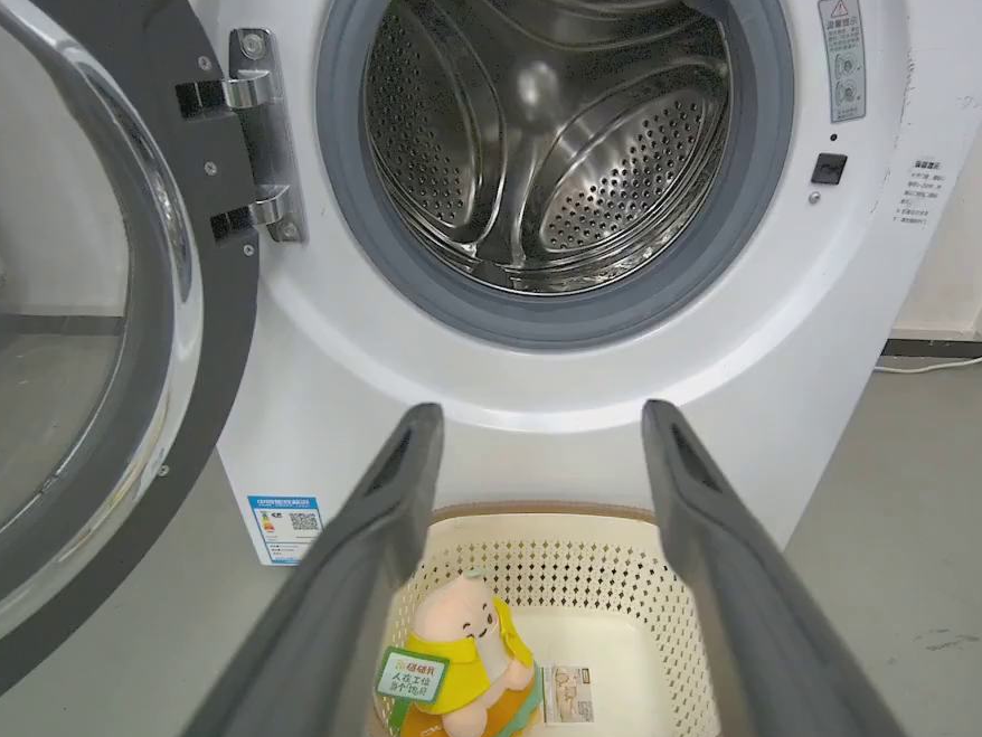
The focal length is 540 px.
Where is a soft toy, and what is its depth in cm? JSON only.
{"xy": [464, 631], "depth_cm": 44.2}
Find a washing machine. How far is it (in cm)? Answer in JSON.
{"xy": [320, 211], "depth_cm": 40.8}
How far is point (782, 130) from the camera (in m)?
0.39
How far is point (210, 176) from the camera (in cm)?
32.3
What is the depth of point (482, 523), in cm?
54.6
